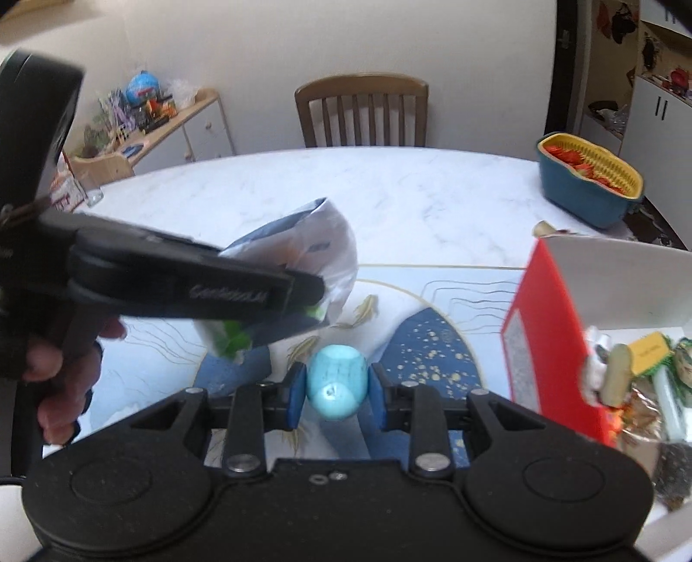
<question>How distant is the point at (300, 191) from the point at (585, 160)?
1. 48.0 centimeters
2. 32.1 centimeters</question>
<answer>1</answer>
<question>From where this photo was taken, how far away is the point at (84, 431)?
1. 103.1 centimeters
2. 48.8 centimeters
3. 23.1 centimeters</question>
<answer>3</answer>
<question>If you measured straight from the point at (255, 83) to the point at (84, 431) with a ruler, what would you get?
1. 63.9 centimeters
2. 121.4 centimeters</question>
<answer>2</answer>
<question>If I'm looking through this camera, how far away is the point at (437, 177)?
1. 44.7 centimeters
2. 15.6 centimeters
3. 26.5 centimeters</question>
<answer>1</answer>
